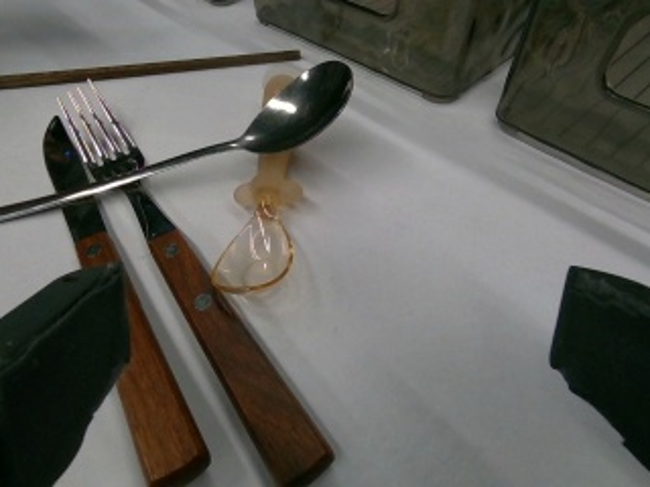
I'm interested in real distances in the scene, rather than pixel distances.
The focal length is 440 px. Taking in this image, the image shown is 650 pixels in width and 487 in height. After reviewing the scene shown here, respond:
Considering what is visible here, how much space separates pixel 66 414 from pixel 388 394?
90mm

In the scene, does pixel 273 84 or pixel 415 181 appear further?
pixel 273 84

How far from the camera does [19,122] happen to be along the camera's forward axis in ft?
0.729

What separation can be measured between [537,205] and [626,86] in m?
0.094

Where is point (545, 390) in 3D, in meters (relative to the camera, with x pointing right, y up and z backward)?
(0.062, -0.042, -0.129)

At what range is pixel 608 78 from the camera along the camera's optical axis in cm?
16.6

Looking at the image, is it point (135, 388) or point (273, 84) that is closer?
point (135, 388)

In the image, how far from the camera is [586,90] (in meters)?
0.169

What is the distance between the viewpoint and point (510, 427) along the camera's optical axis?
123 millimetres

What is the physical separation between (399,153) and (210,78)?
11.8cm

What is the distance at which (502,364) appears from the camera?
134 mm

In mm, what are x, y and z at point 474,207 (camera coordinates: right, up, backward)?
(57, 14, -173)

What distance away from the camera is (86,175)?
190 mm

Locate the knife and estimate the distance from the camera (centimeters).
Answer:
[157, 392], 12.1 centimeters

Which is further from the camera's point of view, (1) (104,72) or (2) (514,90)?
(1) (104,72)

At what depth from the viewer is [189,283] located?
0.479ft

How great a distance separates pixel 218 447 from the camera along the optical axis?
0.120m

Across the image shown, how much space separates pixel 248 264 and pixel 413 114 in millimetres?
111
